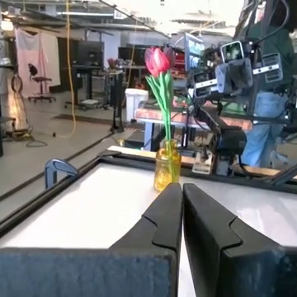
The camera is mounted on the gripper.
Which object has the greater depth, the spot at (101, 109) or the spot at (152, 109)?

the spot at (101, 109)

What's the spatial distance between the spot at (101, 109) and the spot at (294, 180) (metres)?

5.31 metres

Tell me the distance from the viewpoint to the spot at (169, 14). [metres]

4.93 metres

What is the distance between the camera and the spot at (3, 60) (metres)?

3.98 metres

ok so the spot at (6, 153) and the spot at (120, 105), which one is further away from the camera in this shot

the spot at (120, 105)

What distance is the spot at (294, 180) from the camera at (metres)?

0.73 metres

